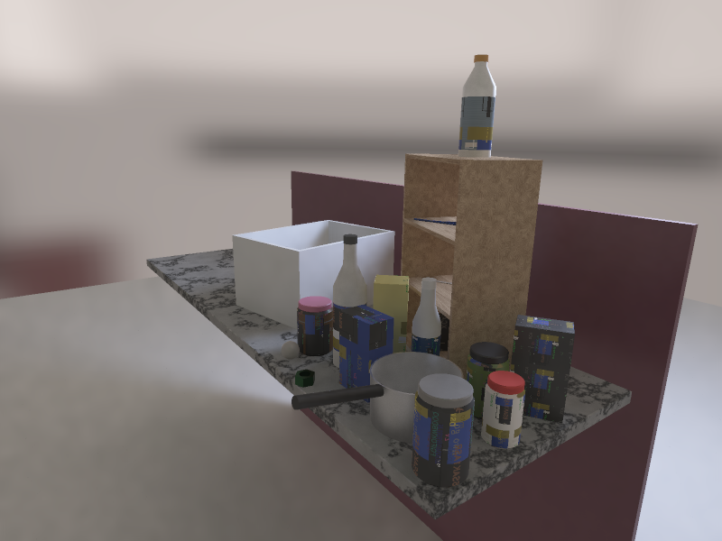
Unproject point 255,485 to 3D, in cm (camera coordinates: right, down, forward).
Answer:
(-44.9, 92.0, 208.1)

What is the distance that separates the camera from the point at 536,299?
1.329m

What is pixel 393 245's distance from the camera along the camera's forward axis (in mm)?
1553

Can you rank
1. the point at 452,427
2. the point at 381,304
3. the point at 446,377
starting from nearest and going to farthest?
the point at 452,427, the point at 446,377, the point at 381,304

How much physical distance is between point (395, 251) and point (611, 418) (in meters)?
0.883

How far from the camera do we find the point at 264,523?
6.164ft

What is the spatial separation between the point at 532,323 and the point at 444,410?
30.5 cm

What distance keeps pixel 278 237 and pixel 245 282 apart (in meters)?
0.199

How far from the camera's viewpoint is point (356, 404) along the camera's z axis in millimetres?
958

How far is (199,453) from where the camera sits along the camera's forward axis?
90.06 inches

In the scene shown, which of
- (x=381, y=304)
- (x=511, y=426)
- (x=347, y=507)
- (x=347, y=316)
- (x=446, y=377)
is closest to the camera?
(x=446, y=377)

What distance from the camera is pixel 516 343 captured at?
89.9 cm

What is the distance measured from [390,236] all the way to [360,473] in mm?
1194

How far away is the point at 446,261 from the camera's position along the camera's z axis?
1263 millimetres

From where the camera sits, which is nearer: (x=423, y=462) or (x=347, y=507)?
(x=423, y=462)

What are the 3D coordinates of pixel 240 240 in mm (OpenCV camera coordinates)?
(-353, -89, 1426)

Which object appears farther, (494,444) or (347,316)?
(347,316)

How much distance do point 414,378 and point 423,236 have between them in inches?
15.42

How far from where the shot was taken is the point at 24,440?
7.749 ft

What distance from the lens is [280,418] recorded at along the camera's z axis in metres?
2.574

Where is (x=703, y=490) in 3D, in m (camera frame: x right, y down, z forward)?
(1.472, 0.945, 2.094)

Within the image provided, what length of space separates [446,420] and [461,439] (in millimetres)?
43

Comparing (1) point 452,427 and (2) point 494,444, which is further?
(2) point 494,444
